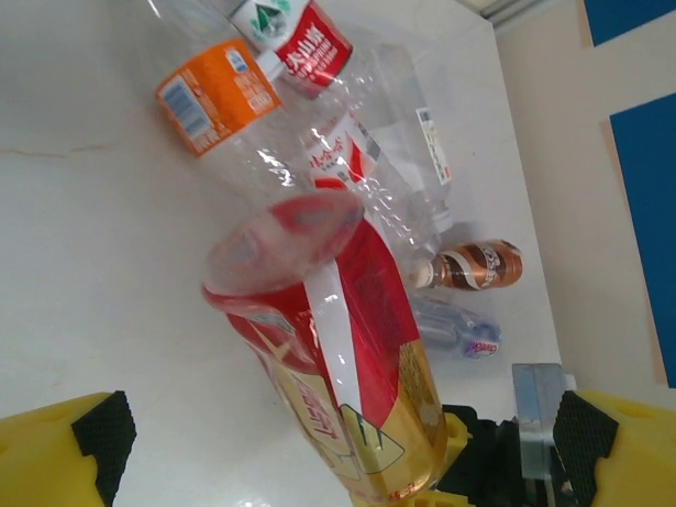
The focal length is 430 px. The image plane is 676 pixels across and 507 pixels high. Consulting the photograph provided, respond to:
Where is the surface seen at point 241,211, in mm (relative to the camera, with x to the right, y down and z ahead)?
(-74, -32, 331)

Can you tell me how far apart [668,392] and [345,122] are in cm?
64.5

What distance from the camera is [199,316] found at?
0.295m

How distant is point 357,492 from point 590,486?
0.141m

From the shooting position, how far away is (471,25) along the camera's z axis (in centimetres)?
67.3

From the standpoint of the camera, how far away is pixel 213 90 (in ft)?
0.849

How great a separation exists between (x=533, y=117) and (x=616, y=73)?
129mm

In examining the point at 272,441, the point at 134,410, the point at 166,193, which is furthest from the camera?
the point at 272,441

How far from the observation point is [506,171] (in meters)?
0.670

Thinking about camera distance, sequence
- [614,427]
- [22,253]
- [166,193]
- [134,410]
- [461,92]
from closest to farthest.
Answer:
[614,427] < [22,253] < [134,410] < [166,193] < [461,92]

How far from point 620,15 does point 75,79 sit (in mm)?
740

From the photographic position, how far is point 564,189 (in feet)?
2.346

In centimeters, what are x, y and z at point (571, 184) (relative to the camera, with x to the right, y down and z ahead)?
(38.2, -11.4, 70.6)

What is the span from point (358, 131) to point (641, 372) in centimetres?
61.1

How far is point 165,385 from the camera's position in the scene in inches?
10.68

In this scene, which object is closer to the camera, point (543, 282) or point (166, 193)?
point (166, 193)

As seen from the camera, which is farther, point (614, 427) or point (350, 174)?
point (350, 174)

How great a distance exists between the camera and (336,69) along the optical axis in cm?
36.0

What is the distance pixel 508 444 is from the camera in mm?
238

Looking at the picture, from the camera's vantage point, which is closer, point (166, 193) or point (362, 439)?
point (362, 439)

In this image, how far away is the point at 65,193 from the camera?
0.823ft

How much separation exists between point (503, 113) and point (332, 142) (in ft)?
1.581

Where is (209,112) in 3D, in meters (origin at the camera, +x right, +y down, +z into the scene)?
(-0.079, -0.086, 0.262)
